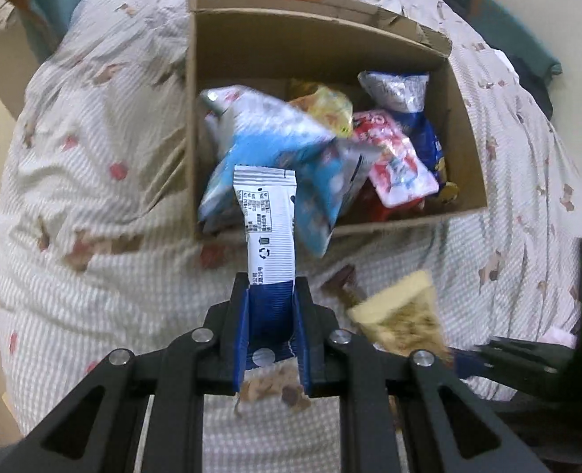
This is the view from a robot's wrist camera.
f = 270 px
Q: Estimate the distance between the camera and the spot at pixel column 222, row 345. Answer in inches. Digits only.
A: 3.0
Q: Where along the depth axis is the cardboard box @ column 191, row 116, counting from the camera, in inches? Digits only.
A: 6.1
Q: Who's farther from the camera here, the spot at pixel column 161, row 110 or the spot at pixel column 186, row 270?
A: spot at pixel column 161, row 110
